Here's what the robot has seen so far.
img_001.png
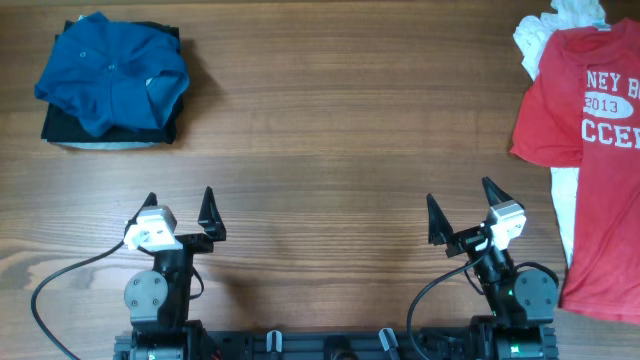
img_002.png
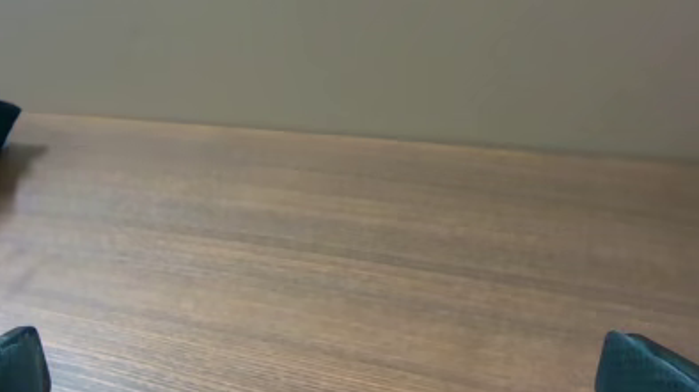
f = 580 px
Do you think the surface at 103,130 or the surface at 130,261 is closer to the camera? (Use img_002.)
the surface at 130,261
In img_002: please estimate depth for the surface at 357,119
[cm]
65.4 centimeters
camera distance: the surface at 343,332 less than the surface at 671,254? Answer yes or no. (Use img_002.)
yes
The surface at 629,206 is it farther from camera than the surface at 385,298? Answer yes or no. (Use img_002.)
yes
